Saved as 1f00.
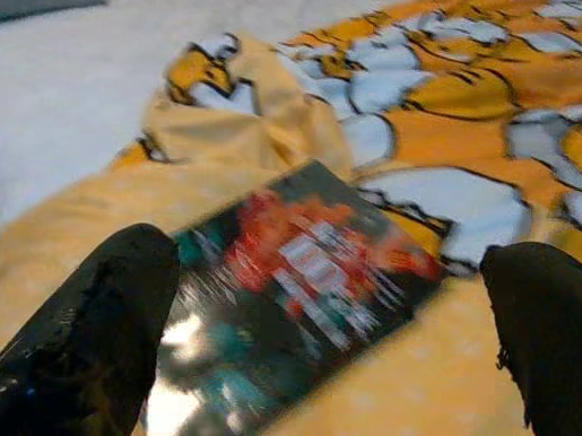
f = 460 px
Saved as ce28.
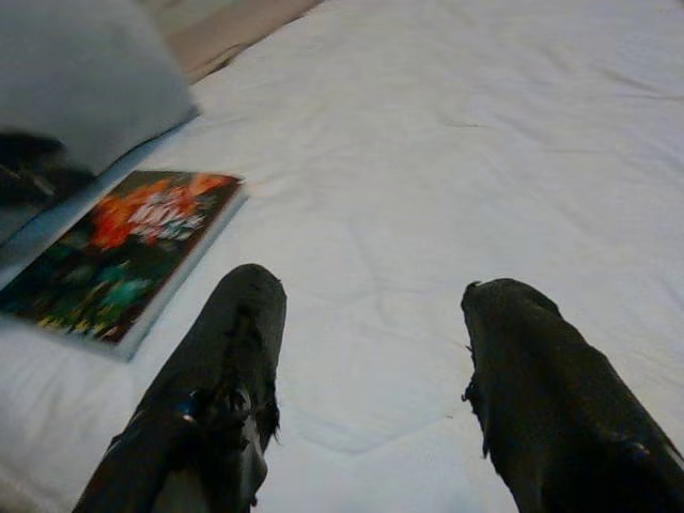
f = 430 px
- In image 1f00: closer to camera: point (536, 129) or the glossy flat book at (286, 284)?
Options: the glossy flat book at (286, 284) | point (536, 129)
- the glossy flat book at (286, 284)
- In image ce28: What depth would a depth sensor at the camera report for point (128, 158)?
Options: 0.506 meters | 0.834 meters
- 0.506 meters
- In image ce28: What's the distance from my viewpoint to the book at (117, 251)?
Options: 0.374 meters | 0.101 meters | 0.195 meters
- 0.374 meters
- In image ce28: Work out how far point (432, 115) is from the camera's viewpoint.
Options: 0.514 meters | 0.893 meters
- 0.514 meters
